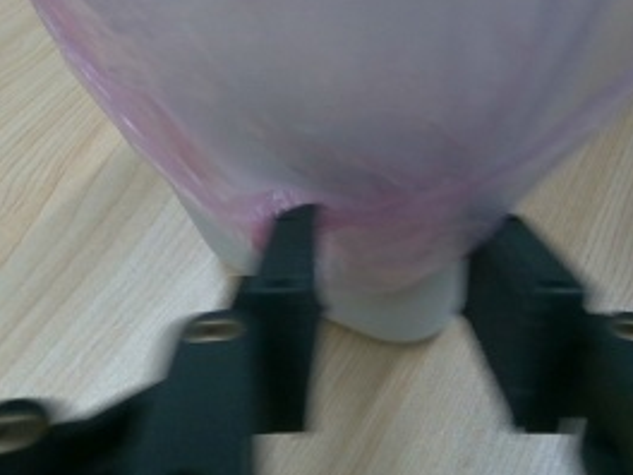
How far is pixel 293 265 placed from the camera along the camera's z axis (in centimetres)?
8.5

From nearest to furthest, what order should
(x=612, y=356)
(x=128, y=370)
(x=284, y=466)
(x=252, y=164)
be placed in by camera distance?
(x=612, y=356)
(x=252, y=164)
(x=284, y=466)
(x=128, y=370)

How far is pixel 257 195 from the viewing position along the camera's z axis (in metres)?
0.116

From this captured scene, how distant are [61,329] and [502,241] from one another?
0.537 feet

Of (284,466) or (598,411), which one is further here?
(284,466)

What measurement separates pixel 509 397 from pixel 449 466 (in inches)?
3.02

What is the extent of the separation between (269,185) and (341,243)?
21 mm

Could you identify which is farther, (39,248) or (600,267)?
(39,248)

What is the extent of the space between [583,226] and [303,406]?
0.499 feet

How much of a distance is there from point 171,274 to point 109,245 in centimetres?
3.1

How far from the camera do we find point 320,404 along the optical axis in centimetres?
16.6

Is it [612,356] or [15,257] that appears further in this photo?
[15,257]

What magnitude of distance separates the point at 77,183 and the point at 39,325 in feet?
0.218

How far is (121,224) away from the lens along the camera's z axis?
8.51 inches

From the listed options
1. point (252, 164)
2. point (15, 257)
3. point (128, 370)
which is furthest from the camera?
point (15, 257)

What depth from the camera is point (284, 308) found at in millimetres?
79

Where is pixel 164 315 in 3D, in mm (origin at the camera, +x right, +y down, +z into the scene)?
(-54, 28, 190)

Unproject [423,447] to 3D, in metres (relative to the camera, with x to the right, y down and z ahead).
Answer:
(0.033, 0.064, 0.155)

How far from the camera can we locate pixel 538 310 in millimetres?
76

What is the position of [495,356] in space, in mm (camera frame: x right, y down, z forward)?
(32, 21, 91)

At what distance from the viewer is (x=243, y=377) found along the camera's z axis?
66mm

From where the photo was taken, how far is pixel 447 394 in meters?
0.163

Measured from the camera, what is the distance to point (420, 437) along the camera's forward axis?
15.7 centimetres
